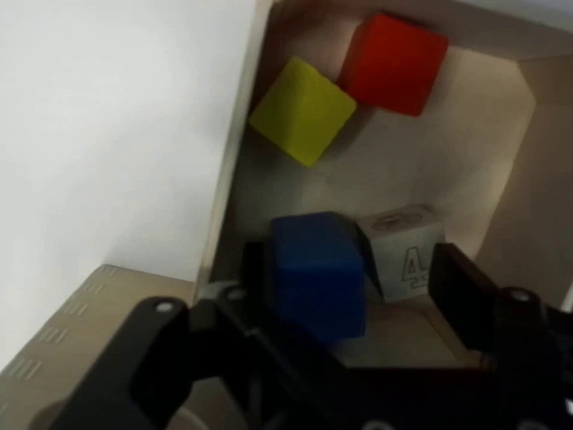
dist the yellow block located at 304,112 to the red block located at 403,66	3.9 cm
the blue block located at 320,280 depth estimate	15.4 cm
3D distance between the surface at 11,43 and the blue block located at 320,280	16.0 cm
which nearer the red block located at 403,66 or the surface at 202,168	the red block located at 403,66
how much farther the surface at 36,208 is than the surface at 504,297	7.4 cm
